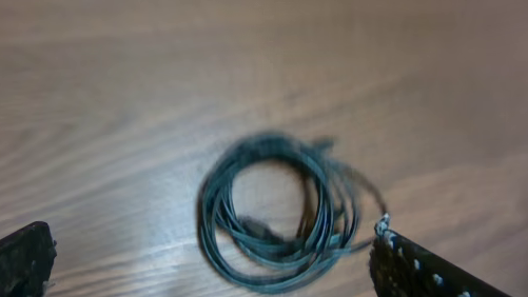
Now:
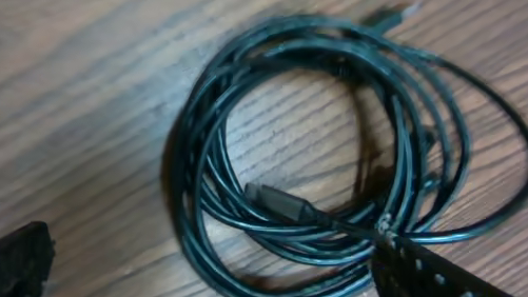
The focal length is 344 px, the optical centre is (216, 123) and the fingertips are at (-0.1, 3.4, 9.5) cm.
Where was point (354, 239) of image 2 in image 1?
[293, 251]
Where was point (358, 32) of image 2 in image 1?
[308, 147]
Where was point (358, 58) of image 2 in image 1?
[307, 160]
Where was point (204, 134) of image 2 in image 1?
[221, 183]
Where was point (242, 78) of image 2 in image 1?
[246, 158]
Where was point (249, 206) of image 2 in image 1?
[238, 224]
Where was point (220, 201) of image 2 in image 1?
[224, 219]
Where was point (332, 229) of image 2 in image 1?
[281, 244]
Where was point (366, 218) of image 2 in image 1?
[300, 245]
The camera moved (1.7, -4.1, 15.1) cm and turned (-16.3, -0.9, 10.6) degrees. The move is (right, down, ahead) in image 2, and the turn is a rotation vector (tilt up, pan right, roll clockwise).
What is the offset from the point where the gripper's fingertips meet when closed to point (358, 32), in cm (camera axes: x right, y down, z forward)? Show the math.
Match in image 1: (308, 147)
Lens distortion: small
With the camera's turn undone = (308, 147) rotated by (16.3, 0.9, -10.6) degrees = (310, 30)
Parallax in x = 310 - 358 = -48 px
Pixels from centre = 310 - 216 = 94 px
Depth = (focal length * move right - pixels from centre * move ahead) / parallax = (344 * 1.7 - 94 * 15.1) / (-48) = (584.8 - 1419.4) / (-48) = -834.6 / (-48) = 17.4 cm
Right of the camera = (x - centre x) * depth / focal length = (358 - 216) * 17.4 / 344 = 7.2 cm
Down from the camera = (y - centre y) * depth / focal length = (32 - 123) * 17.4 / 344 = -4.6 cm
From the fingertips = (right, down, depth) - fingertips = (7.2, -4.6, 17.4) - (-0.1, 3.4, 9.5) = (7.3, -8.0, 7.9) cm
If I closed now, would that point be between the fingertips? no
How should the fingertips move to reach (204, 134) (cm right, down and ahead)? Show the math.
Match in image 1: (221, 183)
Lens distortion: small
With the camera's turn undone = (221, 183) rotated by (16.3, 0.9, -10.6) degrees = (228, 83)
Parallax in y = 83 - 134 = -51 px
Pixels from centre = 83 - 123 = -40 px
Depth = (focal length * move down - pixels from centre * move ahead) / parallax = (344 * (-4.1) - (-40) * 15.1) / (-51) = (-1410.4 - (-604)) / (-51) = -806.4 / (-51) = 15.8 cm
Right of the camera = (x - centre x) * depth / focal length = (204 - 216) * 15.8 / 344 = -0.6 cm
Down from the camera = (y - centre y) * depth / focal length = (134 - 123) * 15.8 / 344 = 0.5 cm
From the fingertips = (right, down, depth) - fingertips = (-0.6, 0.5, 15.8) - (-0.1, 3.4, 9.5) = (-0.5, -2.9, 6.3) cm
If I closed now, would that point be between the fingertips? no
